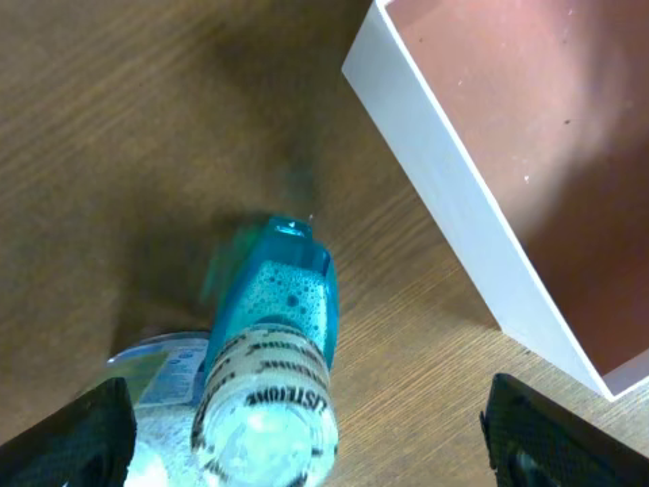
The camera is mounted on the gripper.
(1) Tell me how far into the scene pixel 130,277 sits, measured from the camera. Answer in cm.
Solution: It's roughly 25.5 cm from the lens.
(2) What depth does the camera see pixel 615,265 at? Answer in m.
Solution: Approximately 0.273 m.
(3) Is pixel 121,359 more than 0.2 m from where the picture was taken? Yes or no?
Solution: yes
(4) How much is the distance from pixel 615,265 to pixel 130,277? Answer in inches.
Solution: Roughly 11.6 in.
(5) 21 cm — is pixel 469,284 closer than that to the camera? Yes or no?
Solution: no
